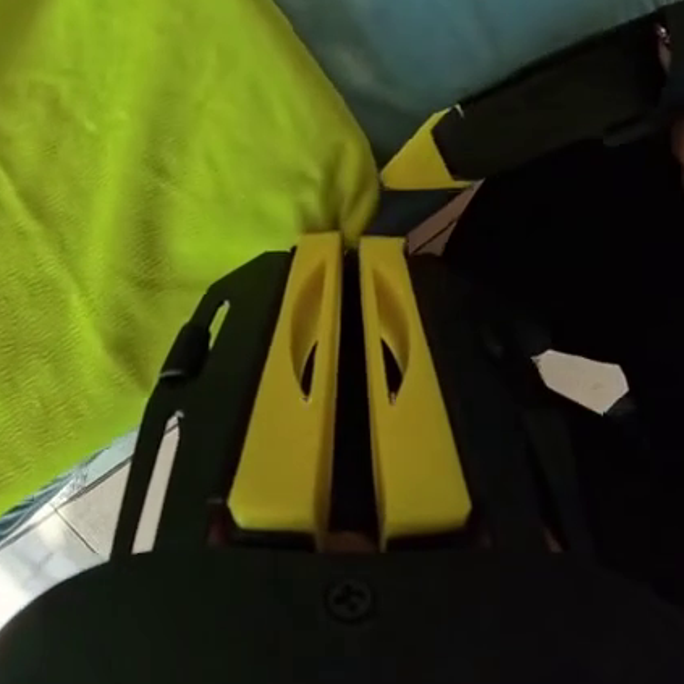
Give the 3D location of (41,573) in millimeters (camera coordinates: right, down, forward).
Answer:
(-1034, 861, 1301)

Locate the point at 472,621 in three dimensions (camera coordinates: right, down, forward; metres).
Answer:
(0.016, 0.037, 0.052)

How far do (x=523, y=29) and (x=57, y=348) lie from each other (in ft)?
1.559

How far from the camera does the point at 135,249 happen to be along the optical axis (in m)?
0.266

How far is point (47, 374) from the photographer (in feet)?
0.881

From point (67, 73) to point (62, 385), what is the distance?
8.45 inches

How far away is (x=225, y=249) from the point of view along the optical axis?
10.91 inches

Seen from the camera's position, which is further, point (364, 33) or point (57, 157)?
point (364, 33)

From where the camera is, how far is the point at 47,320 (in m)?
0.264

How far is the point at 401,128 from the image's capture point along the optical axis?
0.321 m

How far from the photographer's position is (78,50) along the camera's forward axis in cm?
23.9

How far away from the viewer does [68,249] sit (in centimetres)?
26.0

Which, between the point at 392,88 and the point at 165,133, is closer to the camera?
the point at 165,133

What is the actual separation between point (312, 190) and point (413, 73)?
0.487ft

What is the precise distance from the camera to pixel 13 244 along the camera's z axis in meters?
0.252

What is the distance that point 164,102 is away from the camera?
251mm

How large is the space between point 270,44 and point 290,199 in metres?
0.105

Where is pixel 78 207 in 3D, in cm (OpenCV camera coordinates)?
(-17.4, -8.1, 25.8)

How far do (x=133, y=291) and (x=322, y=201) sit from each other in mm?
136

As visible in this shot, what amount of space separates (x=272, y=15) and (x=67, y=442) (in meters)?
0.324
